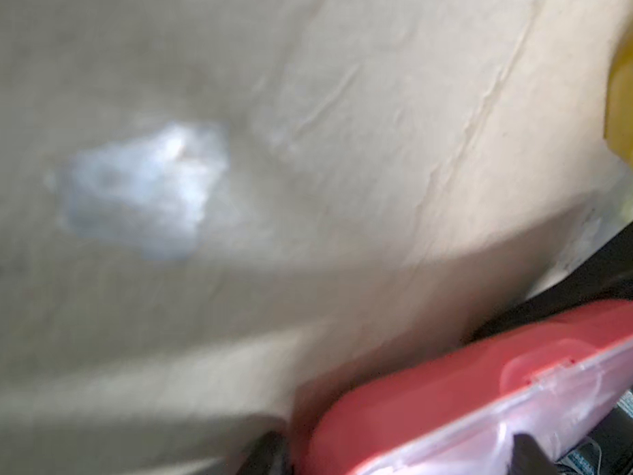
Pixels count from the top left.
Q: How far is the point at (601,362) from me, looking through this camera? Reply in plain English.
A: Seen from the camera, the point at (601,362) lies at a depth of 0.107 meters.
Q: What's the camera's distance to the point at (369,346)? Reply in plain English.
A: The point at (369,346) is at a depth of 0.092 meters.
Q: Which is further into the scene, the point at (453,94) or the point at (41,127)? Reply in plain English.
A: Between the point at (453,94) and the point at (41,127), the one lying at greater depth is the point at (453,94).
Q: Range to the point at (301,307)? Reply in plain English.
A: The z-distance from the camera to the point at (301,307) is 0.071 meters.
